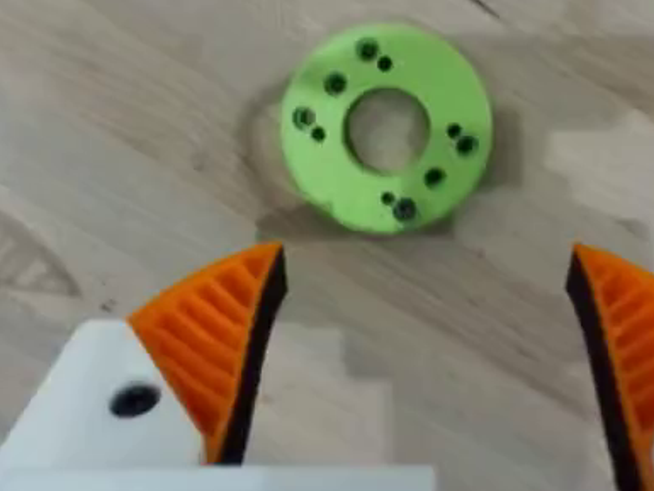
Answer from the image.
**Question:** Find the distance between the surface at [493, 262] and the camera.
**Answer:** 11.5 inches

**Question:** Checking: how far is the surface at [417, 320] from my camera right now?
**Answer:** 12.0 inches

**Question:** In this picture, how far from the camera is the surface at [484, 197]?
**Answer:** 11.3 inches

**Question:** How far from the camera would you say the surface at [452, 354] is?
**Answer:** 12.1 inches

